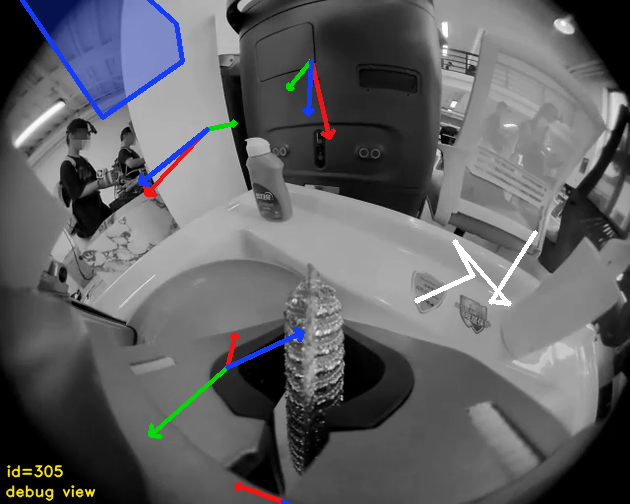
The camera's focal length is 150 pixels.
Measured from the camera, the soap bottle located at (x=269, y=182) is seventeen centimetres away.
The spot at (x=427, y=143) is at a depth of twenty-four centimetres.
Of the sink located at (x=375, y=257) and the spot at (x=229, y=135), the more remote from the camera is the spot at (x=229, y=135).
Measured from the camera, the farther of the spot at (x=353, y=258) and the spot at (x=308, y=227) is the spot at (x=308, y=227).
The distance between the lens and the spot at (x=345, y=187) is thirty-six centimetres.
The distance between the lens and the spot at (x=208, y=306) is fifteen centimetres.
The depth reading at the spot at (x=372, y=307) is thirteen centimetres.
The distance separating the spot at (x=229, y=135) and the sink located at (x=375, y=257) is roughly forty-seven centimetres.
